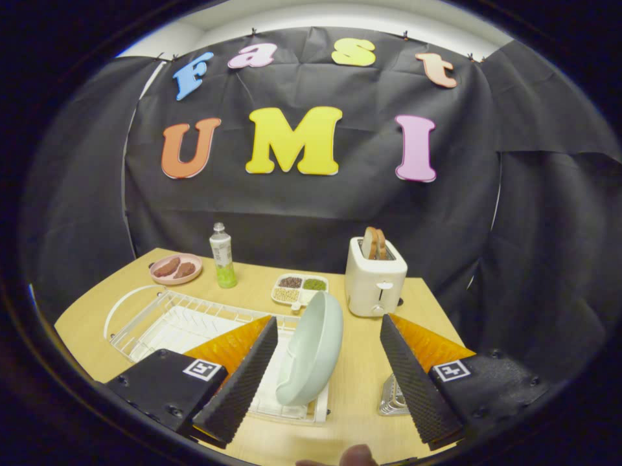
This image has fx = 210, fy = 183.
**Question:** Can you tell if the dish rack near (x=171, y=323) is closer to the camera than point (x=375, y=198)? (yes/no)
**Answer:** Yes

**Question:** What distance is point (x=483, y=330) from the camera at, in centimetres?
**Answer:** Approximately 55.5 cm.

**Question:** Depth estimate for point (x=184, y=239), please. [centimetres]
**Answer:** It's 81.1 cm away.

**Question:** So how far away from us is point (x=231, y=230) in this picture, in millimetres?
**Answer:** I'd say 789 mm.

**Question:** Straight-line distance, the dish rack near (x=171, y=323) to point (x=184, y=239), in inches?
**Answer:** It's about 21.6 in.

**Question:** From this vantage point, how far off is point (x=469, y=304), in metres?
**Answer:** That's 0.726 m.

